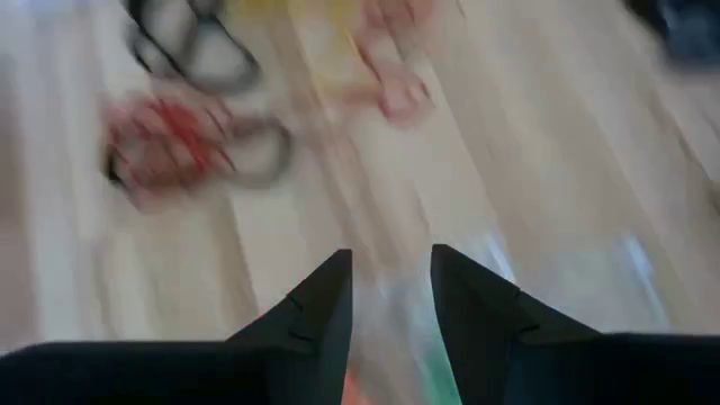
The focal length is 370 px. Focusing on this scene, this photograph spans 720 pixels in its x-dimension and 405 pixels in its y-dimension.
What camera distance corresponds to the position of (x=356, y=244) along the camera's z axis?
25.7 cm

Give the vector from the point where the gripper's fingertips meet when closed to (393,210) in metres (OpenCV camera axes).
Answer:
(0.015, -0.012, 0.148)

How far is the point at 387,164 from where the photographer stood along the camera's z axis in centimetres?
26.3

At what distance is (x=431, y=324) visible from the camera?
0.782ft

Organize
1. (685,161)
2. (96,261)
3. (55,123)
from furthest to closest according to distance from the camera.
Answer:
(55,123)
(96,261)
(685,161)

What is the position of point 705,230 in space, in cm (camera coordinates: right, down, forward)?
(21.7, 1.7, 22.6)

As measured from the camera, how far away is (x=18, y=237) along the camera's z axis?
299 millimetres

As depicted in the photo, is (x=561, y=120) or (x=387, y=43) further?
(x=387, y=43)

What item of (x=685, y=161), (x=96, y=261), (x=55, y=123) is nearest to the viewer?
(x=685, y=161)

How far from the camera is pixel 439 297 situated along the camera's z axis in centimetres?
9.5

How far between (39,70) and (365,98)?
0.984 feet

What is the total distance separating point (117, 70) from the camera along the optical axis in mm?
314

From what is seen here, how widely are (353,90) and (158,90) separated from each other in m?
0.166

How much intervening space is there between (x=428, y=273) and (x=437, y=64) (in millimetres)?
153

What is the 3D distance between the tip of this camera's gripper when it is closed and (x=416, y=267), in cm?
14.4

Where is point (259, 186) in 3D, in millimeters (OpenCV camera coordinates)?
(-74, -12, 275)

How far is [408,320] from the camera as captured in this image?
0.791 ft

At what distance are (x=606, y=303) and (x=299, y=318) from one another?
236 millimetres

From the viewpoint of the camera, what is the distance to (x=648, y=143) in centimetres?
23.9

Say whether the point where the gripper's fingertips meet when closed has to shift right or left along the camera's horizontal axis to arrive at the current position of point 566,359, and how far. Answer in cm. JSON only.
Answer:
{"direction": "right", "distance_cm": 1.7}

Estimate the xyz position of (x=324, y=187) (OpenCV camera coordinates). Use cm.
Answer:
(-2.4, -1.1, 26.8)

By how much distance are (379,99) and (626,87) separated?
0.169 meters

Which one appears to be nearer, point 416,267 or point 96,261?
point 416,267

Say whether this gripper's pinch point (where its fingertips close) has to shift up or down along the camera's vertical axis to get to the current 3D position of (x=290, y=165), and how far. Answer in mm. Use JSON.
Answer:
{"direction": "up", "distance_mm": 46}

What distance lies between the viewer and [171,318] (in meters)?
0.267

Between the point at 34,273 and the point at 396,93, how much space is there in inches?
12.64
